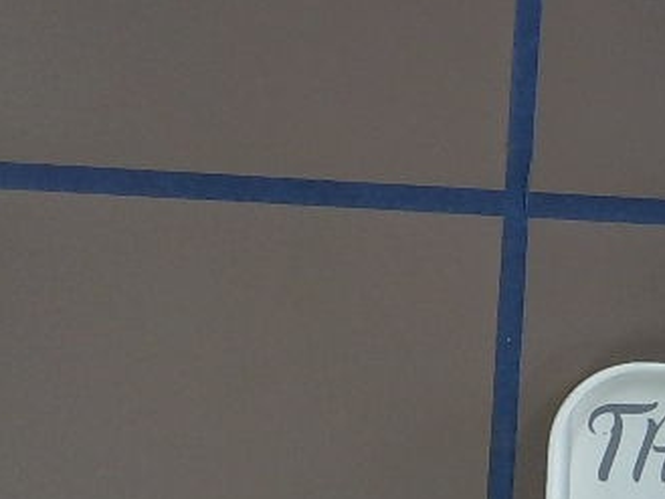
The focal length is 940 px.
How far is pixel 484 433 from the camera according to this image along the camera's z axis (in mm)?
356

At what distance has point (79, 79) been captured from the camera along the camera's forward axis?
0.360 m

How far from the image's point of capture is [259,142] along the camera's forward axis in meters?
0.359

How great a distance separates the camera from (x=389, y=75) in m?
0.357

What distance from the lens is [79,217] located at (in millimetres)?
361

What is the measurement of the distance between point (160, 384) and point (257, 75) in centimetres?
12.2

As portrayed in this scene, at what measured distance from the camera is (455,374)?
0.357m

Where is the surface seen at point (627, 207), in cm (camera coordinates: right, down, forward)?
(11.3, -1.6, 35.5)

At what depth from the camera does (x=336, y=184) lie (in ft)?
1.175

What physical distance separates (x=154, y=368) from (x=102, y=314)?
28 millimetres

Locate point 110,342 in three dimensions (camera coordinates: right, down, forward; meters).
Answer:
(-0.083, 0.035, 0.360)

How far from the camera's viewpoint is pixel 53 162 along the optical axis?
361 mm

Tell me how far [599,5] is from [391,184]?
0.344 ft

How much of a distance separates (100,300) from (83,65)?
0.087m

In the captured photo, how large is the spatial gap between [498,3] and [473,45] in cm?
1.8

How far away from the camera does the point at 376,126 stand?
1.172 feet

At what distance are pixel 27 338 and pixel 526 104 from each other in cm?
20.7

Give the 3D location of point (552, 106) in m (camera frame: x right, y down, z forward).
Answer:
(0.084, -0.055, 0.355)
